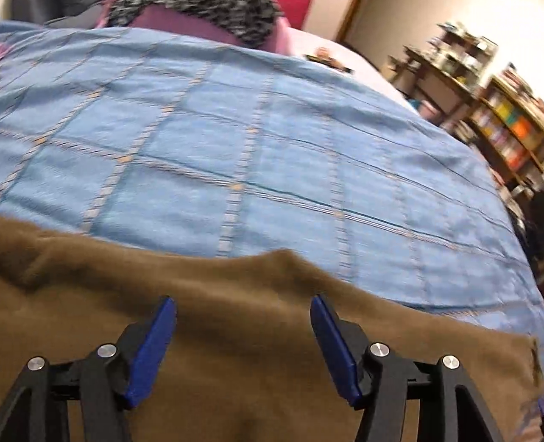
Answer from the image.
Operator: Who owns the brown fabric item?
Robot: I can't tell from the photo who owns it.
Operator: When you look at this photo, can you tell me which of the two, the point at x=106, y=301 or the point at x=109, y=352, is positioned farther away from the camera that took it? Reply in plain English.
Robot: Of the pair the point at x=106, y=301 and the point at x=109, y=352, the one farther out is the point at x=106, y=301.
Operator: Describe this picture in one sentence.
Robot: A two-fingered black and blue gripper is held over a piece of brown fabric lying on a blue denim-look patchwork cover, with cluttered shelves in the background.
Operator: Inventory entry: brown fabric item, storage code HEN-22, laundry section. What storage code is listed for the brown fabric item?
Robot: HEN-22
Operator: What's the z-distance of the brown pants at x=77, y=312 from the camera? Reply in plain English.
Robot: The brown pants at x=77, y=312 lie at roughly 0.142m from the camera.
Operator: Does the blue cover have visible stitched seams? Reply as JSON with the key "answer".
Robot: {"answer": "yes"}
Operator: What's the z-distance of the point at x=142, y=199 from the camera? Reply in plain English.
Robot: Judging by eye, the point at x=142, y=199 is 0.239m from the camera.
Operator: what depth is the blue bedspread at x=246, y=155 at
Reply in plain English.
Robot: In this image, the depth of the blue bedspread at x=246, y=155 is roughly 0.336m.
